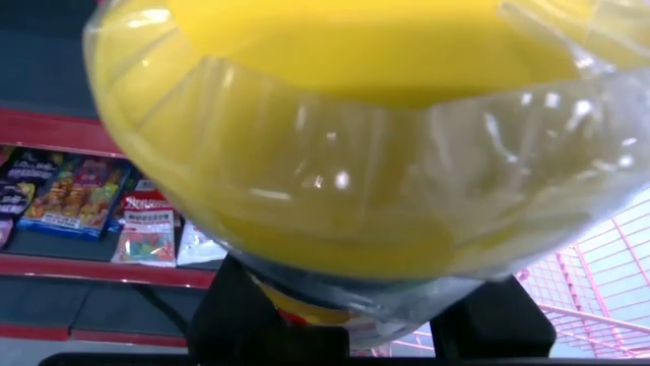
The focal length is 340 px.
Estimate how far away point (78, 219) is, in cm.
70.4
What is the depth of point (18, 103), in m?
0.368
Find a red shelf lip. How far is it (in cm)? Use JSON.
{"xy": [33, 130], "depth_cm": 36.6}
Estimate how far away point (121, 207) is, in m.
0.746
